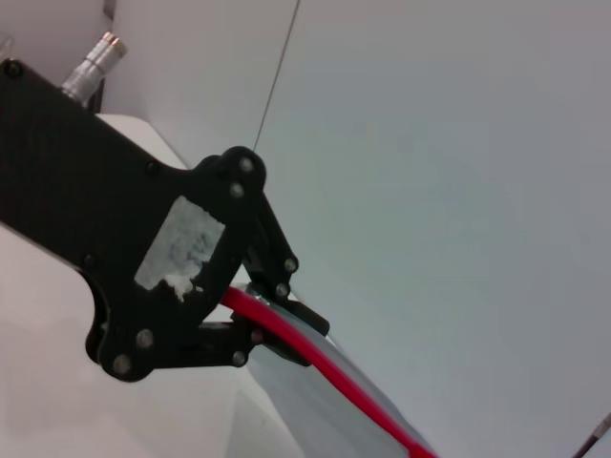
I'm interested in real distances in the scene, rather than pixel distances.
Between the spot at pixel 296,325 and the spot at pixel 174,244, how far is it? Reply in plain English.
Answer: A string stretched from the spot at pixel 174,244 to the spot at pixel 296,325 would measure 43mm.
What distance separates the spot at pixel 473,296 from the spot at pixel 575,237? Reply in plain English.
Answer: Measured in 3D, the distance from the spot at pixel 473,296 to the spot at pixel 575,237 is 83mm.
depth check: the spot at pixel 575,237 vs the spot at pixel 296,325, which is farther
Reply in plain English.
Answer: Between the spot at pixel 575,237 and the spot at pixel 296,325, the object deeper in the scene is the spot at pixel 575,237.
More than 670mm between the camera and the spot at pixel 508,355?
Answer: No.
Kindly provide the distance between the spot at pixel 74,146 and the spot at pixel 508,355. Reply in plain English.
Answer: The estimated distance from the spot at pixel 508,355 to the spot at pixel 74,146 is 322mm.
